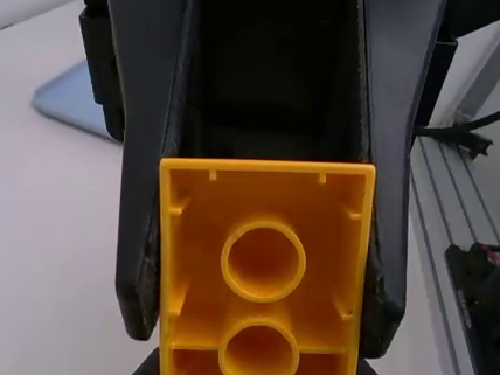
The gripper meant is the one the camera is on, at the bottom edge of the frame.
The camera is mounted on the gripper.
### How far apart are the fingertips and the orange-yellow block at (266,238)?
3.6cm

